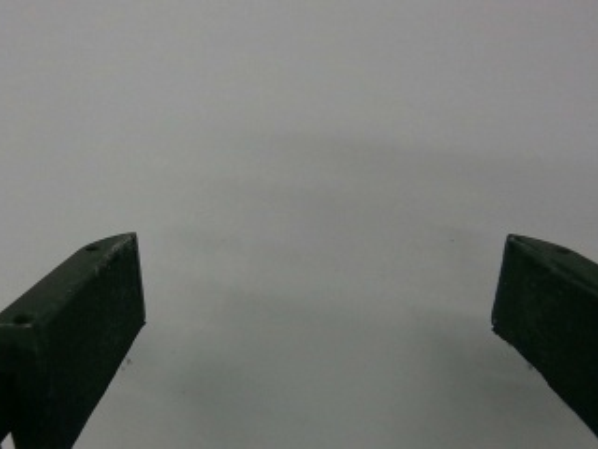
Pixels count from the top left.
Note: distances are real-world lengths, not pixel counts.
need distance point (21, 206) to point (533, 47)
Somewhere around 0.222 m.
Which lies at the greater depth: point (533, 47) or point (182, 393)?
It's point (533, 47).
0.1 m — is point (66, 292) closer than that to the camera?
yes
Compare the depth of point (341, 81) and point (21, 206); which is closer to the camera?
The nearer one is point (21, 206).
